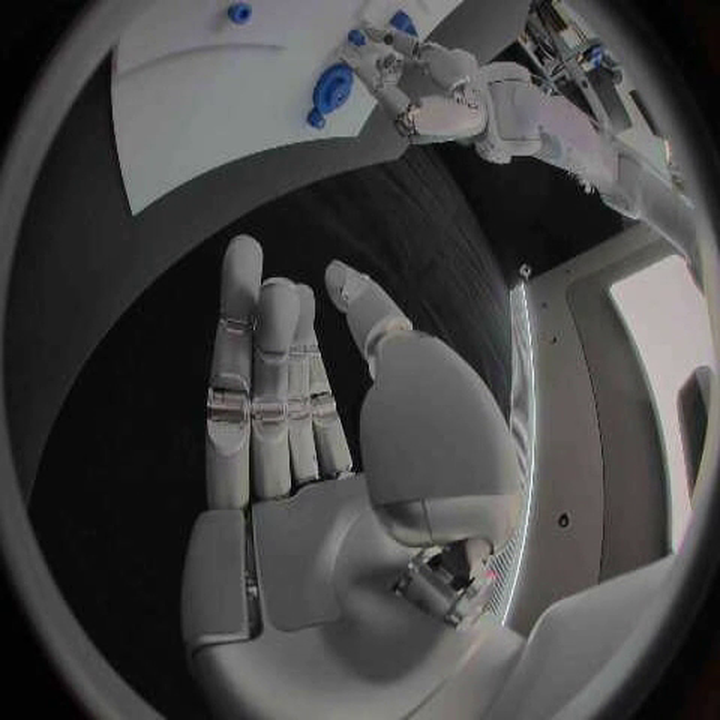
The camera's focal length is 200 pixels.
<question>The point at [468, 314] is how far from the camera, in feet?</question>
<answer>4.9</answer>
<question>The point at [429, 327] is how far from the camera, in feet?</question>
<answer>3.5</answer>
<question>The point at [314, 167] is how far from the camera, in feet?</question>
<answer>1.0</answer>
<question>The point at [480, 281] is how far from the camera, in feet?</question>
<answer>6.2</answer>
